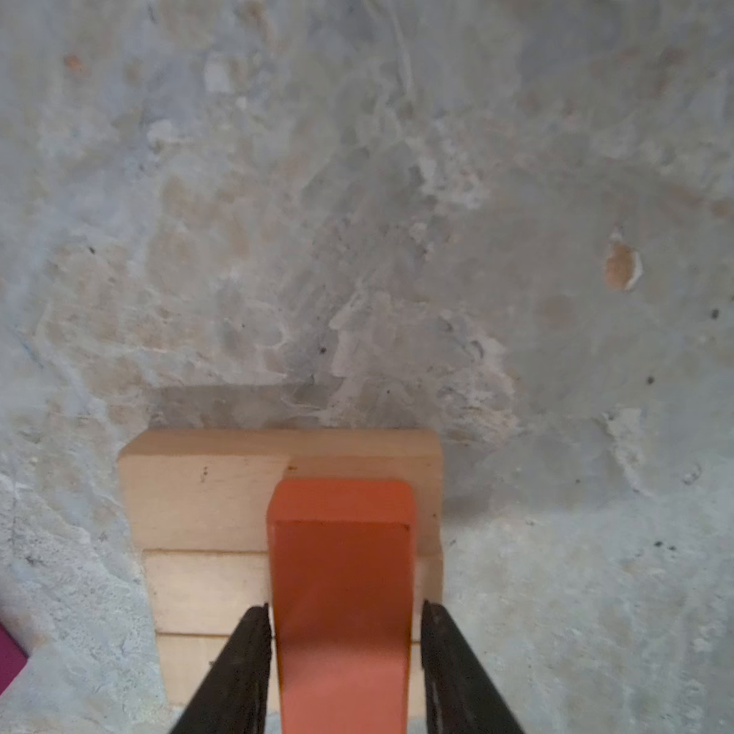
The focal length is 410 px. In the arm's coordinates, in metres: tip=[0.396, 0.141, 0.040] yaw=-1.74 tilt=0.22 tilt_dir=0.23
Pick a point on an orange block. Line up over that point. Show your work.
Orange block: pixel (342, 572)
Where the gripper would land: (340, 631)
Offset right in the picture: about 0.001 m
Offset up in the picture: about 0.020 m
Picture right, in the arm's axes = (cos(yaw), sin(yaw)) = (cos(-1.74), sin(-1.74)) = (-0.168, -0.986)
Picture up, in the arm's axes = (-sin(yaw), cos(yaw)) = (0.986, -0.168)
Move = offset right * picture right + offset up * picture up = 0.001 * (-0.168, -0.986) + 0.020 * (0.986, -0.168) = (0.020, -0.004) m
Goal = tip + move = (0.396, 0.141) + (0.020, -0.004) = (0.416, 0.137) m
Length of the move = sqrt(0.020^2 + (-0.004)^2) = 0.02040 m
Lined up to begin with (within 0.02 m)? 0.02040 >= 0.02, so no
